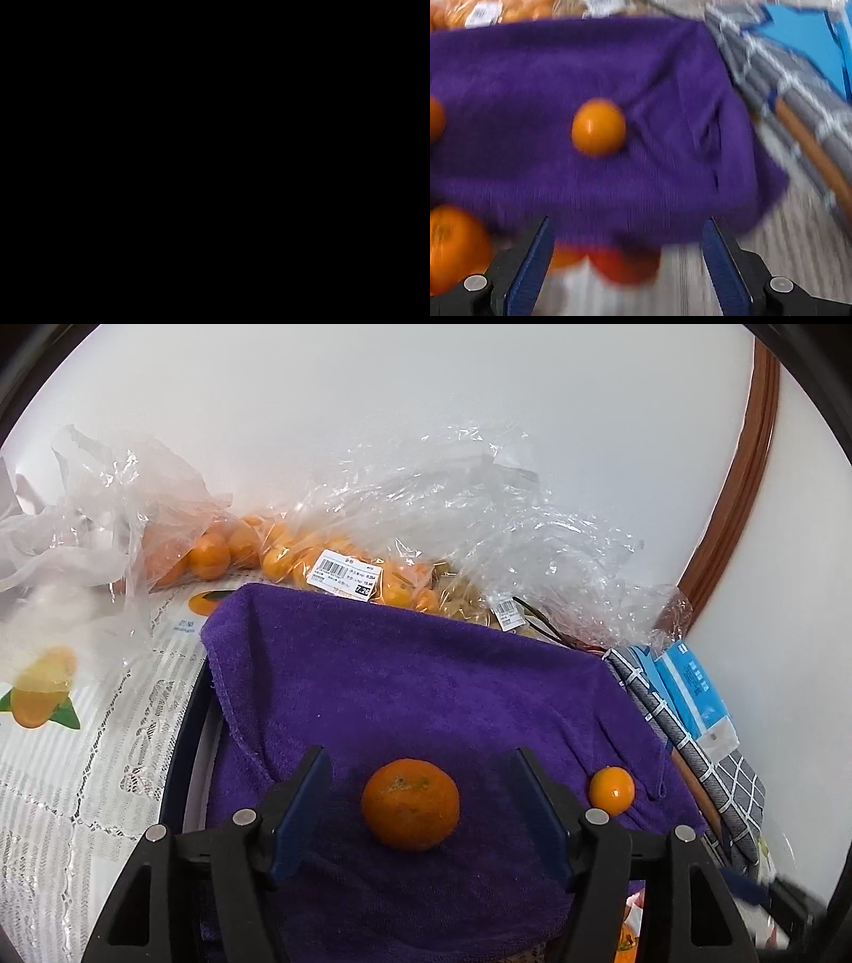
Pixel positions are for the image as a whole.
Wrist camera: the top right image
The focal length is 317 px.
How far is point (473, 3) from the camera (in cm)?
36.4
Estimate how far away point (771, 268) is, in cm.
14.7
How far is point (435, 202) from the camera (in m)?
0.148
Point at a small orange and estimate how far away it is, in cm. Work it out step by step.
Location: (598, 127)
Opposite edges: (591, 157), (608, 101)
Span in pixels = sqrt((608 - 591)^2 + (157 - 101)^2) = 59 px
Actual span: about 3.6 cm
Depth = focal length * actual span / span in pixels = 317 * 3.6 / 59 = 19.3 cm
